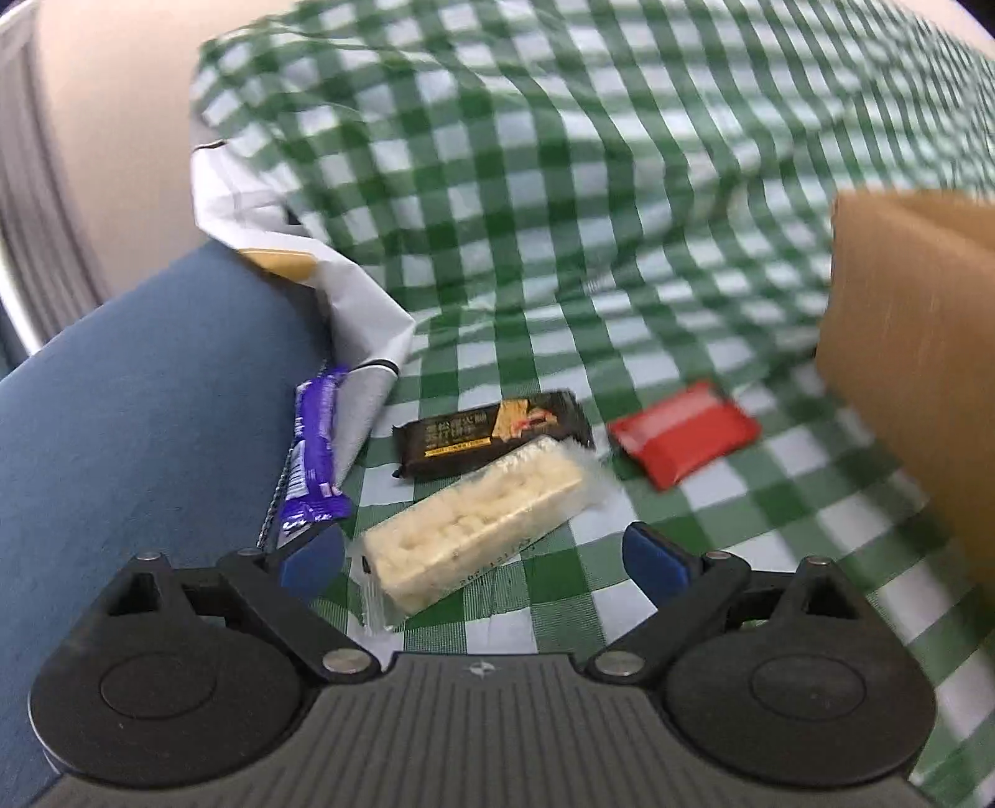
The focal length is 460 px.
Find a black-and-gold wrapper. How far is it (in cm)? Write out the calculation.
Pixel: (492, 432)
Edge pixels: (396, 456), (585, 415)
Apparent span = √((585 − 396)² + (456 − 415)²) = 193 px
True span ≈ 11.5 cm
Depth = focal length × true span / apparent span = 460 × 11.5 / 193 = 27.4 cm
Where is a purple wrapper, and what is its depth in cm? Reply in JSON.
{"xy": [314, 454], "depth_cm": 24.2}
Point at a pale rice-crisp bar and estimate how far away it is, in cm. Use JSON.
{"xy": [476, 528], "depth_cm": 19.7}
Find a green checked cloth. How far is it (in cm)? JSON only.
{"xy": [560, 217], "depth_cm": 41.1}
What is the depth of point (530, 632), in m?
0.18
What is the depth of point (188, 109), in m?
0.46
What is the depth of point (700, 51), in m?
0.35
